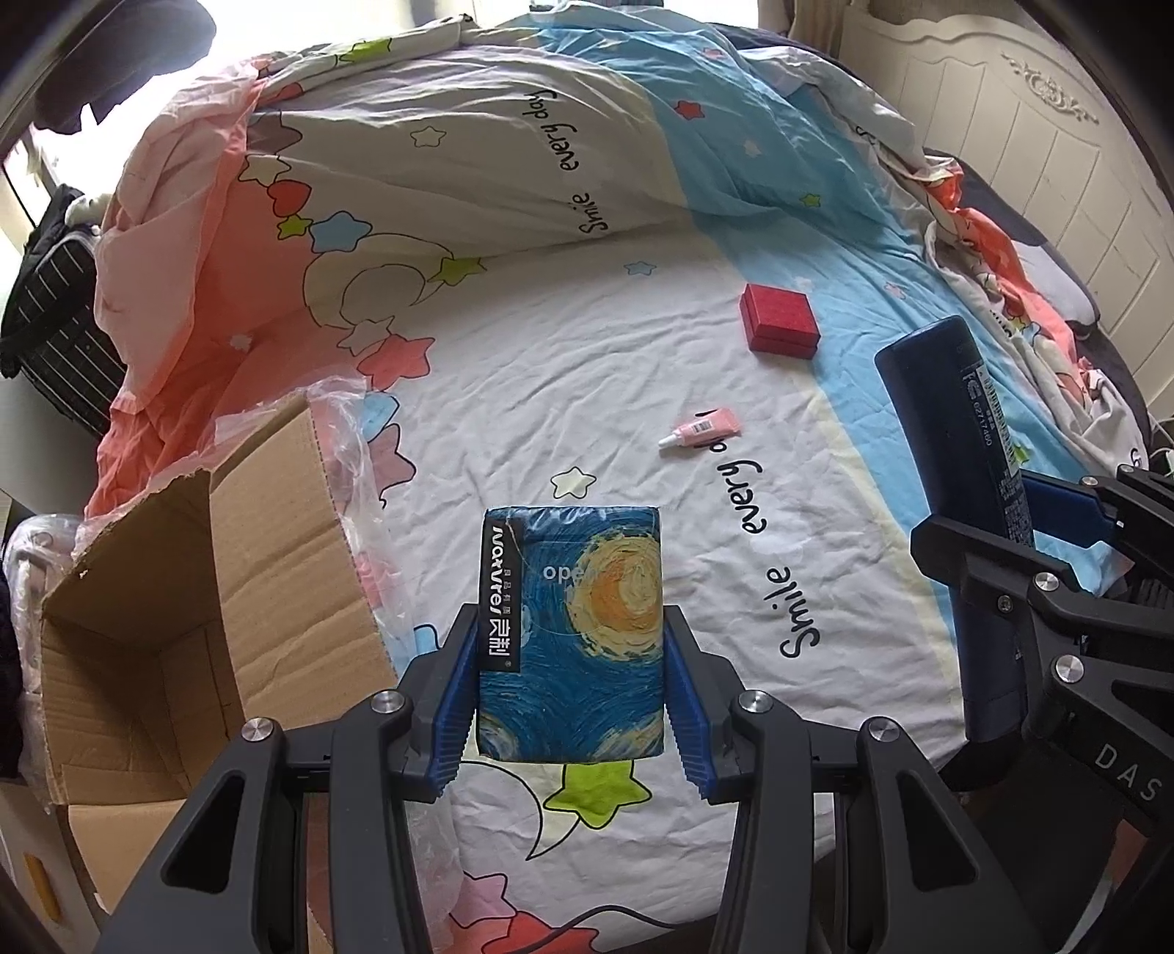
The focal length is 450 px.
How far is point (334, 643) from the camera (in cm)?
14.0
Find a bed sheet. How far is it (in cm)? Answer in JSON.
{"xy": [527, 223], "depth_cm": 43.2}
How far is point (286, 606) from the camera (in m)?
0.15
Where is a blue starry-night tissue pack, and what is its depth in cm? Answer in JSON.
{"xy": [572, 604], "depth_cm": 10.2}
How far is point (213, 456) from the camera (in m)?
0.32
